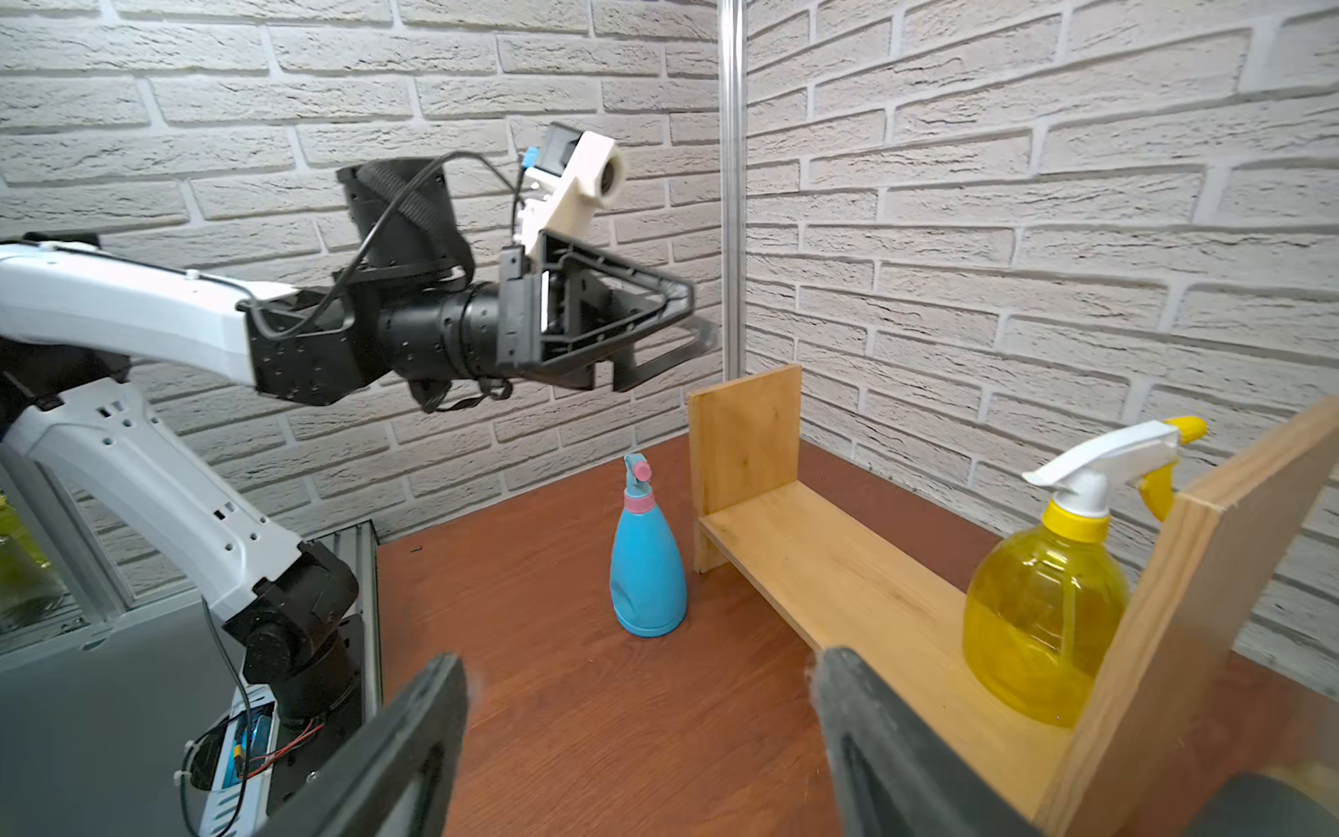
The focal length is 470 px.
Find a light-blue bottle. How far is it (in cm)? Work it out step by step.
Position in the image: (648, 588)
Edge pixels: (614, 545), (676, 545)
Size in pixels = 676 - 614 = 62 px
Real size ~ 6.5 cm
Distance from the camera = focal length * real size / size in pixels = 470 * 6.5 / 62 = 49.3 cm
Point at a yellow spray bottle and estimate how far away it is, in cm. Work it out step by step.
Position in the image: (1048, 594)
Edge pixels: (1003, 699), (1123, 428)
Size in pixels = sqrt((1123 - 1003)**2 + (699 - 428)**2) = 296 px
Real size ~ 19.5 cm
Distance from the camera = focal length * real size / size in pixels = 470 * 19.5 / 296 = 31.0 cm
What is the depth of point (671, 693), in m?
0.447
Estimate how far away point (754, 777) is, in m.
0.379
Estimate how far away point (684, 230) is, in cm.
90.2
